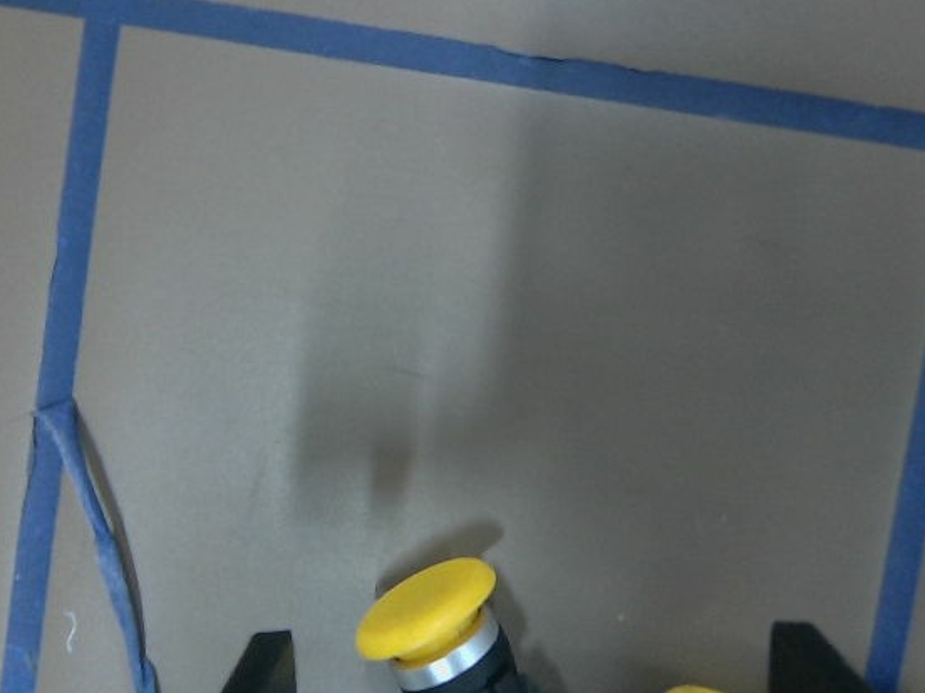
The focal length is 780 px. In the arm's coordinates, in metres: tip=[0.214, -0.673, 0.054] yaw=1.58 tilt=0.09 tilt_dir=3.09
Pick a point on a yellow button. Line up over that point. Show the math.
Yellow button: pixel (429, 613)
Spot straight below the gripper: (510, 566)
Gap right in the picture: about -0.021 m
Gap up in the picture: about -0.002 m
Picture right, in the arm's axes = (cos(yaw), sin(yaw)) = (cos(1.58), sin(1.58)) = (-0.009, 1.000)
Picture up, in the arm's axes = (-sin(yaw), cos(yaw)) = (-1.000, -0.009)
Move = gap right * picture right + gap up * picture up = -0.021 * (-0.009, 1.000) + (-0.002) * (-1.000, -0.009) = (0.002, -0.021) m
Goal = tip + move = (0.214, -0.673) + (0.002, -0.021) = (0.216, -0.694) m
Length of the move = sqrt(0.002^2 + (-0.021)^2) = 0.021 m
Lined up before the move (within 0.02 m)? 0.021 >= 0.02, so no
